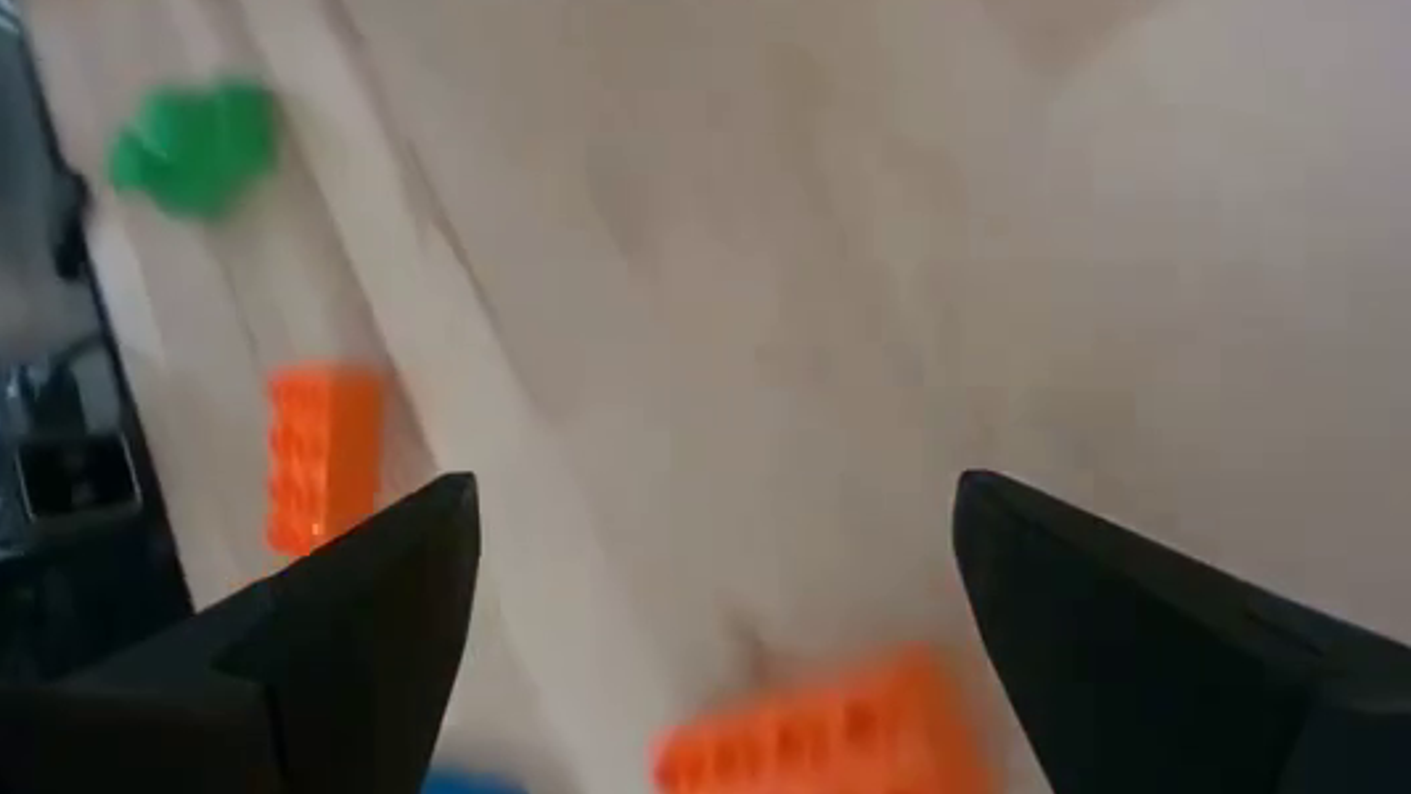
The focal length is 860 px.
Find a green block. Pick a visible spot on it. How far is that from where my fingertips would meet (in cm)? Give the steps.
Where the fingertips would meet: pixel (711, 508), depth ~ 10.9 cm
Green block: pixel (197, 146), depth ~ 29.9 cm
Ahead = object depth - fingertip depth = 29.9 - 10.9 = 19.0 cm
Right of the fingertips ~ -16.2 cm
Down from the fingertips ~ -9.4 cm
Straight-line distance = sqrt(ahead**2 + right**2 + down**2) = sqrt(19.0**2 + (-16.2)**2 + (-9.4)**2) = 26.7 cm
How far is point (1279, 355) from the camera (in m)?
0.13
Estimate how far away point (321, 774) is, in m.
0.07
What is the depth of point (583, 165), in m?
0.21
